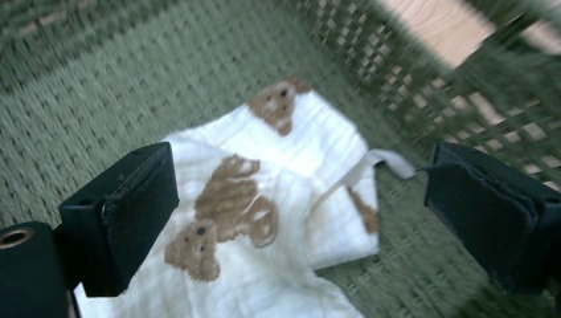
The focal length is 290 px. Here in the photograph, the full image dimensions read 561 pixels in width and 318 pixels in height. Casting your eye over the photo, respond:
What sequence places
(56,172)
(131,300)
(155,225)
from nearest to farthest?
(155,225) → (131,300) → (56,172)

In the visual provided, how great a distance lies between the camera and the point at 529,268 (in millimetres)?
62

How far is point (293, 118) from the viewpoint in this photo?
198 mm

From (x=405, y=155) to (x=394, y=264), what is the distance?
0.07 m

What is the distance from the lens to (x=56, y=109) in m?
0.21

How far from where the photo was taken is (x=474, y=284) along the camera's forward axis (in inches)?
6.75

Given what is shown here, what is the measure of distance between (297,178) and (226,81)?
93mm

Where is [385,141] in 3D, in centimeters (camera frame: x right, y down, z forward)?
(7.2, -1.2, 19.8)

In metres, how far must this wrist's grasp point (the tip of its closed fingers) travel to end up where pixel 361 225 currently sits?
0.08

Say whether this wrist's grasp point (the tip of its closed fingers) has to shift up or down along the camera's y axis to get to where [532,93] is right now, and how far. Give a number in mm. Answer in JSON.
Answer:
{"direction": "up", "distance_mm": 28}

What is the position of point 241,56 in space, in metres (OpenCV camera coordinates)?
(-0.030, -0.079, 0.221)

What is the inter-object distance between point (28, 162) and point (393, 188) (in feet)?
0.82

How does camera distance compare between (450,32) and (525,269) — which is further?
(450,32)

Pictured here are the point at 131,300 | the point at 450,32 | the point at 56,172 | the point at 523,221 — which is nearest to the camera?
the point at 523,221

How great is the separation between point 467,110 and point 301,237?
0.11 metres

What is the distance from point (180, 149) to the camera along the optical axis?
0.619 ft

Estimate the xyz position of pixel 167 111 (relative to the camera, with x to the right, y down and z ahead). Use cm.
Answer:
(-8.2, -3.4, 20.8)

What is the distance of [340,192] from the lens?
17.5 cm

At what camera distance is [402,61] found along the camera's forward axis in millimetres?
162

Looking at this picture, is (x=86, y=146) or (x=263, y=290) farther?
(x=86, y=146)

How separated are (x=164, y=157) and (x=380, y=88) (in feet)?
0.50

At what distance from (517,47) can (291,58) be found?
0.14 metres

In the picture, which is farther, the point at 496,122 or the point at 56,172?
the point at 56,172

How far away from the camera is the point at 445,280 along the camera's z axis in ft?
0.57

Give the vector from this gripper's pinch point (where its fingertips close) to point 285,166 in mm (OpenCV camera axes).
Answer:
(-7, 3, 74)

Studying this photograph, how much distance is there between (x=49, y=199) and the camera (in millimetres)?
190

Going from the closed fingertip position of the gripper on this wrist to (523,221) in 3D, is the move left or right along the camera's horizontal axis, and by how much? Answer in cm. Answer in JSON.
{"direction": "right", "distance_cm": 4.2}
